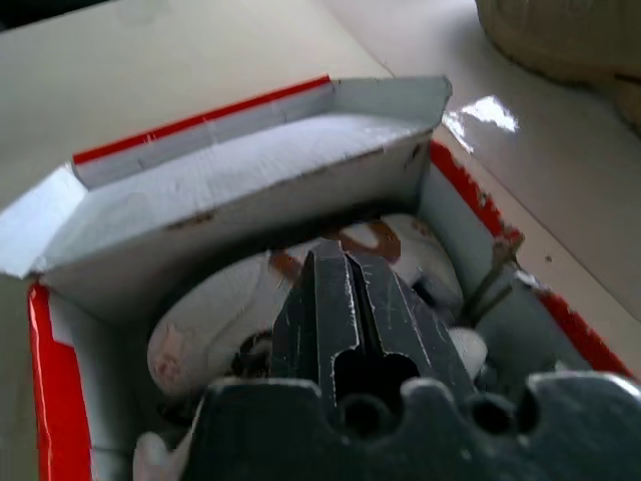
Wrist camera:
camera-to-point at (350, 56) distance:
0.35 metres.
camera-to-point at (435, 344) distance:
0.06 metres.
camera-to-point at (363, 276) distance:
0.08 metres.
camera-to-point at (76, 391) distance:
0.13 metres.
camera-to-point at (481, 58) distance:
0.34 metres.
camera-to-point at (458, 177) distance:
0.17 metres.
the point at (416, 197) distance to camera:
0.20 metres.
3D dist the point at (363, 276) to the point at (481, 58):
0.34 metres.
